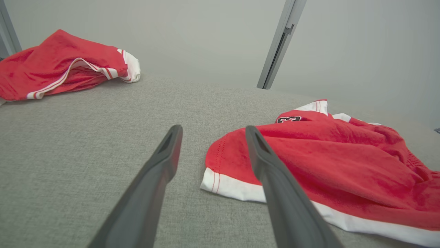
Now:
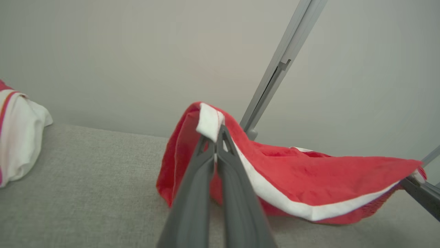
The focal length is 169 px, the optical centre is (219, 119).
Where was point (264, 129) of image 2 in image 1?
[279, 88]
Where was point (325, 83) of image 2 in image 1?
[328, 41]
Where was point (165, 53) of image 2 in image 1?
[197, 31]
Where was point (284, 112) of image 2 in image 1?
[295, 71]
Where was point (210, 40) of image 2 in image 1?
[228, 17]
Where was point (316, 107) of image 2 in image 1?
[324, 65]
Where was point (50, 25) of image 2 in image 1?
[124, 21]
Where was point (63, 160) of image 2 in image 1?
[153, 78]
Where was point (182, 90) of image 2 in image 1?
[211, 59]
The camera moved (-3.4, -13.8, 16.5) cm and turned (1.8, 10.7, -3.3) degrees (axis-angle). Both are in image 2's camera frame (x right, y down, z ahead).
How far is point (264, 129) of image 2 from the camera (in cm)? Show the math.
Match in image 1: (279, 88)
Lens distortion: small
With the camera's turn undone = (279, 88) rotated by (-1.8, -10.7, 3.3) degrees = (247, 97)
Parallax in y = 97 − 129 = -32 px
Pixels from centre = 97 − 119 = -22 px
Depth = (focal length × move down − pixels from centre × move ahead) ÷ parallax = (169 × (-13.8) − (-22) × 16.5) ÷ (-32) = (-2332.2 − (-363)) ÷ (-32) = -1969.2 ÷ (-32) = 61.5 cm
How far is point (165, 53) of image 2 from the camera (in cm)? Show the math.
Match in image 1: (197, 31)
Lens distortion: small
With the camera's turn undone = (197, 31) rotated by (-1.8, -10.7, 3.3) degrees = (170, 32)
Parallax in y = 32 − 53 = -21 px
Pixels from centre = 32 − 119 = -87 px
Depth = (focal length × move down − pixels from centre × move ahead) ÷ parallax = (169 × (-13.8) − (-87) × 16.5) ÷ (-21) = (-2332.2 − (-1435.5)) ÷ (-21) = -896.7 ÷ (-21) = 42.7 cm
